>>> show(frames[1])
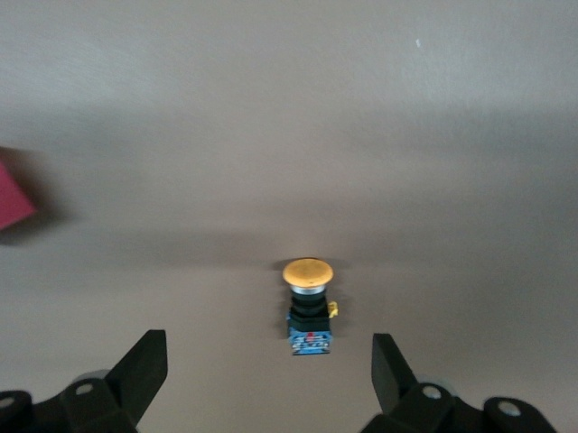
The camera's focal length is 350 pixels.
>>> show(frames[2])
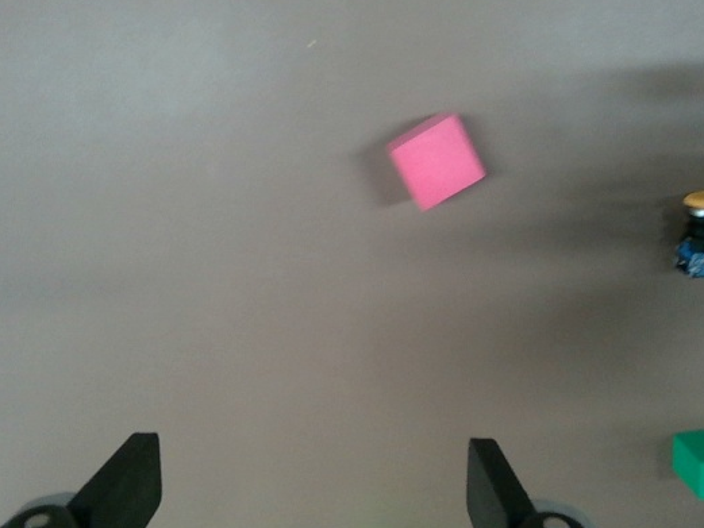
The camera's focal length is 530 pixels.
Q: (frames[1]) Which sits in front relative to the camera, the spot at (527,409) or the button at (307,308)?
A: The spot at (527,409).
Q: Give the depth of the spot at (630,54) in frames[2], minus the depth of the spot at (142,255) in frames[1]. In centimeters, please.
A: 17.5 cm.
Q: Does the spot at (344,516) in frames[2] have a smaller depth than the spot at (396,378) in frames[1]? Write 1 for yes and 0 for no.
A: 0
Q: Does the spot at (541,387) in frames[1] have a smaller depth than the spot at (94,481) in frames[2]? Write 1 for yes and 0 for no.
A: 0
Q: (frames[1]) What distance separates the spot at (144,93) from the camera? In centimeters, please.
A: About 25.3 cm.
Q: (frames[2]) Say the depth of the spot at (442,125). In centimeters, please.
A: About 43.1 cm.
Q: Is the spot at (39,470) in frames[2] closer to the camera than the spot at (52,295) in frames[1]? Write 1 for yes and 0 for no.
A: 0
